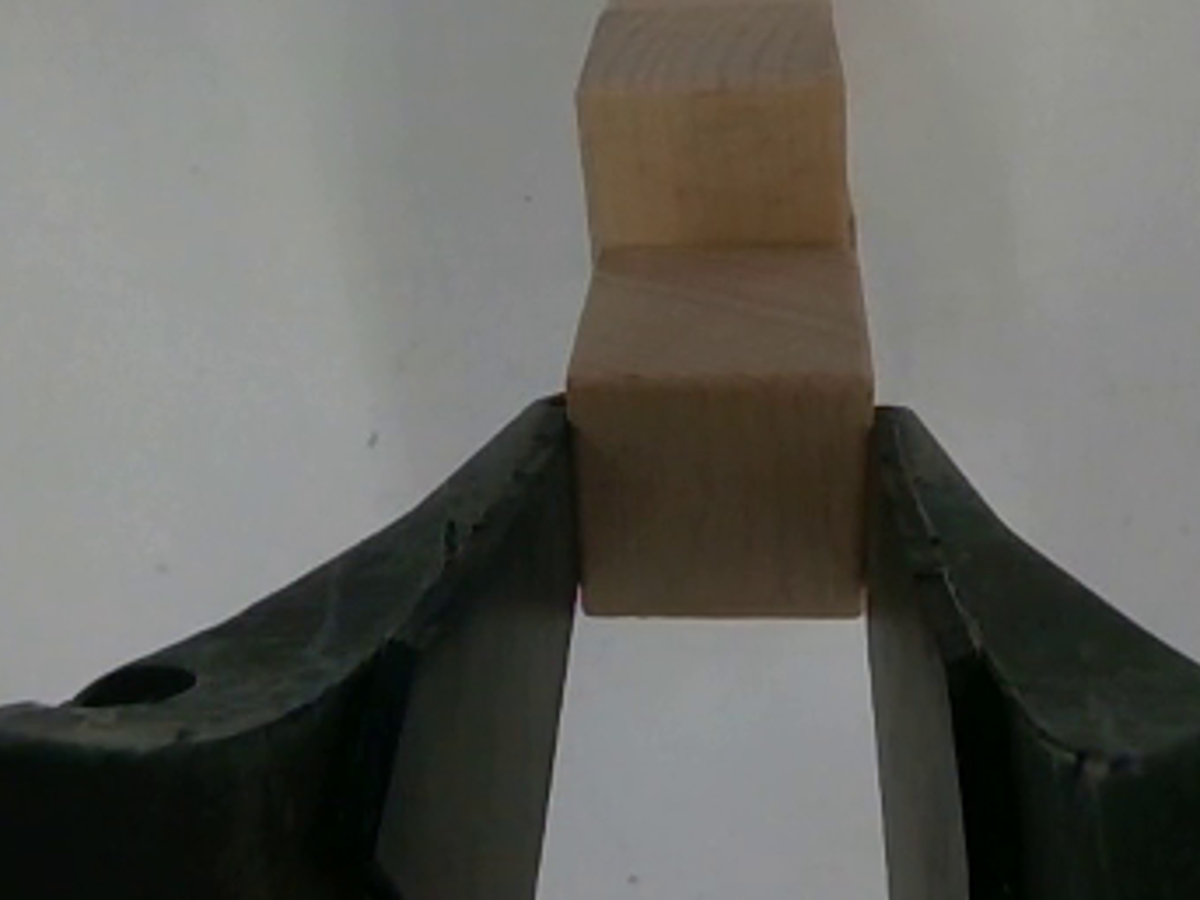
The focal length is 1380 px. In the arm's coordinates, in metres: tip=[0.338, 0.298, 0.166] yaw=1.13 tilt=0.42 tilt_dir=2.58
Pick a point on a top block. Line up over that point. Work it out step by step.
Top block: at (718, 442)
Going straight down, the gripper lands at: (724, 429)
Gap right in the picture ≈ -0.001 m
Gap up in the picture ≈ 0.006 m
Picture right, in the arm's axes = (cos(yaw), sin(yaw)) = (cos(1.13), sin(1.13)) = (0.427, 0.904)
Picture up, in the arm's axes = (-sin(yaw), cos(yaw)) = (-0.904, 0.427)
Move = gap right × picture right + gap up × picture up = -0.001 × (0.427, 0.904) + 0.006 × (-0.904, 0.427) = (-0.006, 0.002) m
New position = tip + move = (0.338, 0.298) + (-0.006, 0.002) = (0.332, 0.300) m
Length of the move = √((-0.006)² + 0.002²) = 0.006 m
Already lined up (within 0.02 m)? 0.006 < 0.02, so yes
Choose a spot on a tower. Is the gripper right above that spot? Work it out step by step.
Tower: at (718, 96)
Going straight down, the gripper lands at: (724, 429)
Gap right in the picture ≈ -0.001 m
Gap up in the picture ≈ 0.032 m
Picture right, in the arm's axes = (cos(yaw), sin(yaw)) = (cos(1.13), sin(1.13)) = (0.427, 0.904)
Picture up, in the arm's axes = (-sin(yaw), cos(yaw)) = (-0.904, 0.427)
Move = gap right × picture right + gap up × picture up = -0.001 × (0.427, 0.904) + 0.032 × (-0.904, 0.427) = (-0.029, 0.013) m
New position = tip + move = (0.338, 0.298) + (-0.029, 0.013) = (0.309, 0.311) m
Length of the move = √((-0.029)² + 0.013²) = 0.032 m
Lined up (within 0.02 m)? 0.032 ≥ 0.02, so no
